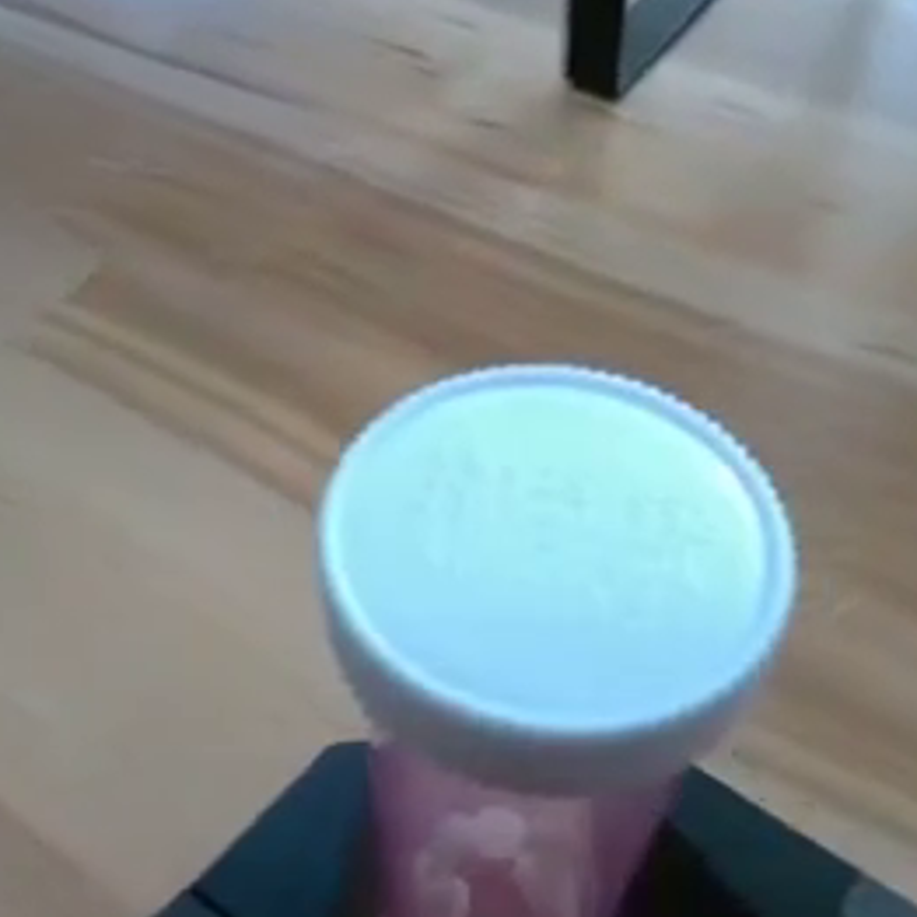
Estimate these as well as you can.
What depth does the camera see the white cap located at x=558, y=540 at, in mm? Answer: 63 mm
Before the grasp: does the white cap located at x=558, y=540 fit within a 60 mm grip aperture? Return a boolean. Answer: true
